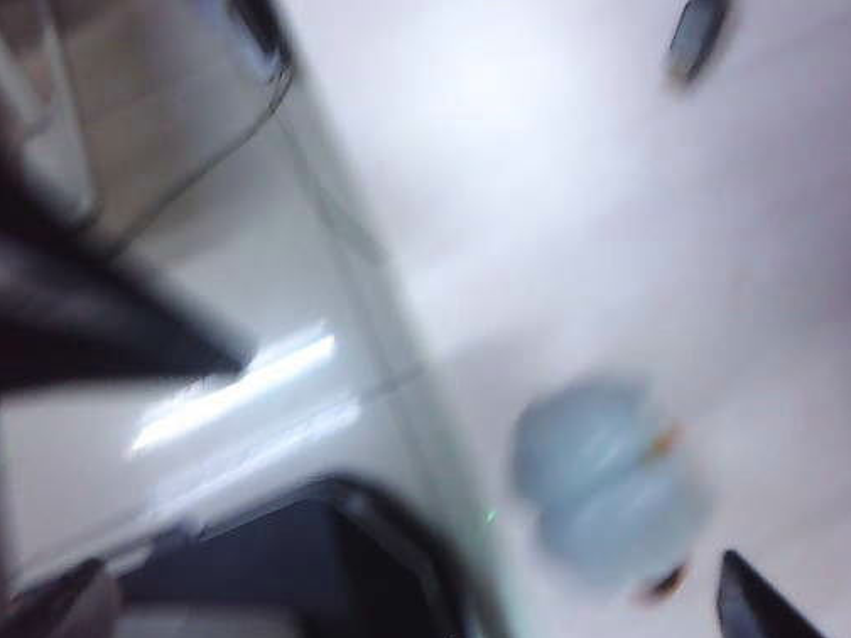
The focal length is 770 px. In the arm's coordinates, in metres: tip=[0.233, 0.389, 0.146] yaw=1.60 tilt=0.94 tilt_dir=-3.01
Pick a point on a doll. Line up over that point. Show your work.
Doll: pixel (610, 486)
Where the gripper would land: (521, 574)
Gap right in the image ≈ 0.023 m
Gap up in the image ≈ 0.015 m
Image right, in the arm's axes = (cos(yaw), sin(yaw)) = (cos(1.60), sin(1.60)) = (-0.029, 1.000)
Image up, in the arm's axes = (-sin(yaw), cos(yaw)) = (-1.000, -0.029)
Move = gap right * image right + gap up * image up = 0.023 * (-0.029, 1.000) + 0.015 * (-1.000, -0.029) = (-0.016, 0.023) m
Target = tip + move = (0.233, 0.389) + (-0.016, 0.023) = (0.217, 0.412) m
Distance to move = sqrt((-0.016)^2 + 0.023^2) = 0.028 m
Lined up before the move (within 0.02 m)? 0.028 >= 0.02, so no
